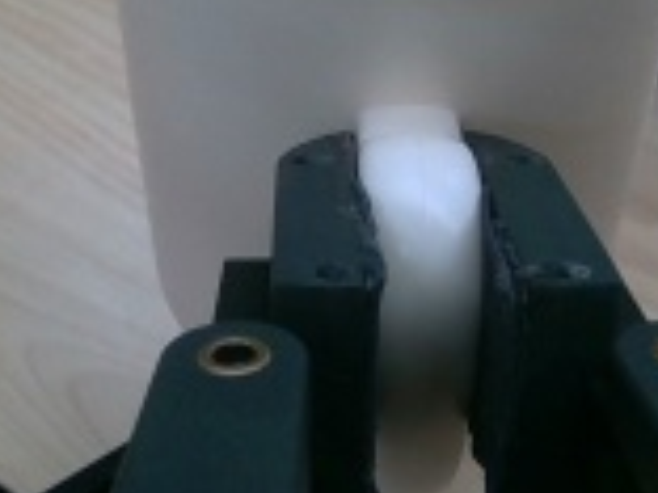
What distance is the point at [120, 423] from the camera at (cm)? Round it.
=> 22 centimetres
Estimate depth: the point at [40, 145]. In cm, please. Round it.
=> 26 centimetres
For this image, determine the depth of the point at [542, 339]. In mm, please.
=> 74 millimetres
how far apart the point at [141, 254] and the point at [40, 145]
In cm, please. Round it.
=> 5 centimetres
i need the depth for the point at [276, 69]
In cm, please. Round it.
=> 9 centimetres
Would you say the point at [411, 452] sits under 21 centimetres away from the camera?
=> yes
